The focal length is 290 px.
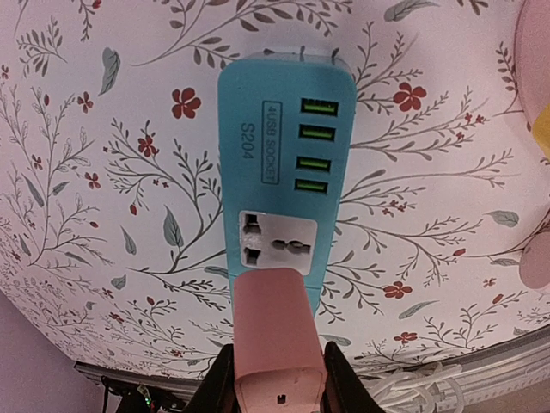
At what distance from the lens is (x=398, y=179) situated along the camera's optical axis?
0.447 ft

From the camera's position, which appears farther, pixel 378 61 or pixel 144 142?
pixel 144 142

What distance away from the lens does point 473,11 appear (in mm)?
86

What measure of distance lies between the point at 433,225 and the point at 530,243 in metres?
0.077

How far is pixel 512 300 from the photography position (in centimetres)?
16.8

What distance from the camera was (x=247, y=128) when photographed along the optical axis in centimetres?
10.3

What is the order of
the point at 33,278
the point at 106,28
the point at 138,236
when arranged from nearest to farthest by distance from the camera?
the point at 106,28 < the point at 138,236 < the point at 33,278

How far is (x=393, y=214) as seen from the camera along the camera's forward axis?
147 millimetres

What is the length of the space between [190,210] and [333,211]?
9.0 cm

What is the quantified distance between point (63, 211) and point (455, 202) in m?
0.274

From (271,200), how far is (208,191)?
0.054 metres

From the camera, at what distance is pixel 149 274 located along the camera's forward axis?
21.2 cm

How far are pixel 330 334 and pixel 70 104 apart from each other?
0.245m

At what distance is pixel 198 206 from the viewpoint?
166 mm

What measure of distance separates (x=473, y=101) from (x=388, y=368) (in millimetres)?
240

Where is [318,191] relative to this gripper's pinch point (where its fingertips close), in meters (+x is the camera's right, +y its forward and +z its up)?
(0.015, 0.021, 0.058)

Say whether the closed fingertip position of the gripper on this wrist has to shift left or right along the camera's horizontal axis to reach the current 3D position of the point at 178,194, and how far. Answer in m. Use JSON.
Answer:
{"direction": "left", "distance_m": 0.058}

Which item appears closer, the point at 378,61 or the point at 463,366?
the point at 378,61

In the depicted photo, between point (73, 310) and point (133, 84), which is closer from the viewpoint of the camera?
point (133, 84)

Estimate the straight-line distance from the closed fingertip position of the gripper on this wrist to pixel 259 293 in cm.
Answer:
2.4

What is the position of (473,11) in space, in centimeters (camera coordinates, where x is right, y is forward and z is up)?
(8.4, 8.6, 8.2)

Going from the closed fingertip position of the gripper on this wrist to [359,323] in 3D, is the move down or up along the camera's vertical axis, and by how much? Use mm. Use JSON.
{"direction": "down", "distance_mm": 35}

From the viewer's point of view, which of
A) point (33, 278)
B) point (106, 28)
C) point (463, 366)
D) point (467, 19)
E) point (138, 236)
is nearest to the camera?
point (467, 19)

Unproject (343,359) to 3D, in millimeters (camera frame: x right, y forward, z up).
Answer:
(20, 79, -46)

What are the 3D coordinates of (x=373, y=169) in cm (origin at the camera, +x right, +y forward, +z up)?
(4.7, 13.6, 1.7)

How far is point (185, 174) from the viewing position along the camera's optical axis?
0.155m

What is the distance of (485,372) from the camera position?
230mm
